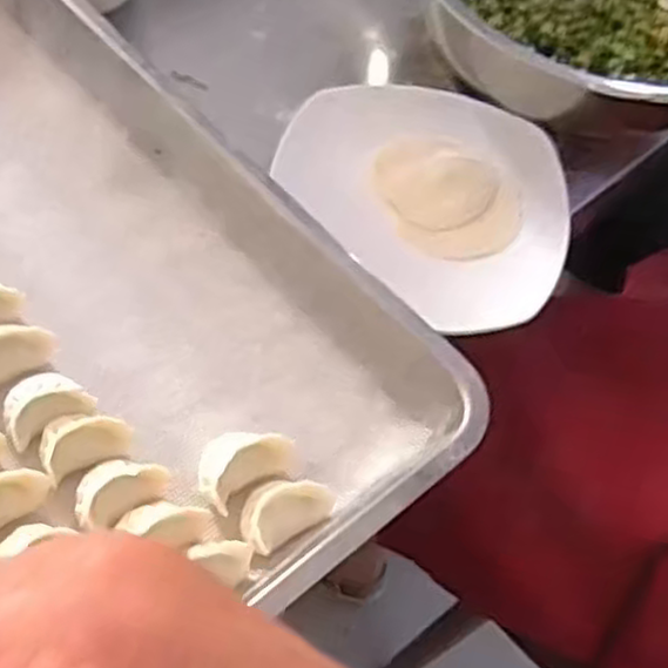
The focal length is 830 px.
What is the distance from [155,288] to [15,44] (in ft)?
0.675

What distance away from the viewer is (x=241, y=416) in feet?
1.555

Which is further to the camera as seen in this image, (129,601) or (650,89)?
(650,89)

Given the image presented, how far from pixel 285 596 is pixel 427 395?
14.9 centimetres

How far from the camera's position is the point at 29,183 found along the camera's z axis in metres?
0.527

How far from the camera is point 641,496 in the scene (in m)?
0.541

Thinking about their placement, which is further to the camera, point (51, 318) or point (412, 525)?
point (412, 525)

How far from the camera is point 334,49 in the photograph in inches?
27.48

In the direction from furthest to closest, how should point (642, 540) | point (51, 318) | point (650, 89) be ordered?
point (650, 89) > point (642, 540) > point (51, 318)

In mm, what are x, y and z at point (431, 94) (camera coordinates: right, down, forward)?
(56, -150, 606)

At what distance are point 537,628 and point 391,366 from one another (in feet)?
0.825

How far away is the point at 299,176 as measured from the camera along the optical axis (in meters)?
0.556

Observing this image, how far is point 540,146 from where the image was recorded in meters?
0.599

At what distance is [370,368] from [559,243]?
14.6cm

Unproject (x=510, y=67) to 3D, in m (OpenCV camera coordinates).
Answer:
(0.103, -0.162, 0.602)

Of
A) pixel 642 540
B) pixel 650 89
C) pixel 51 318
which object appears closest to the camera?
pixel 51 318

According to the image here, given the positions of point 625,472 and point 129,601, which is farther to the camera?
point 625,472

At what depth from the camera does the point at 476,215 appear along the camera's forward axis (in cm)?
56.9

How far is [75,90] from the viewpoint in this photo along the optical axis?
0.564 meters

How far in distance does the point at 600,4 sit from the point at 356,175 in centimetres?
24.6

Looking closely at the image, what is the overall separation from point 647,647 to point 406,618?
0.475 m

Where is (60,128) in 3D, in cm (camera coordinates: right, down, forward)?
(-18.1, -13.2, 55.3)

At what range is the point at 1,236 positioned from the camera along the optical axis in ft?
1.649
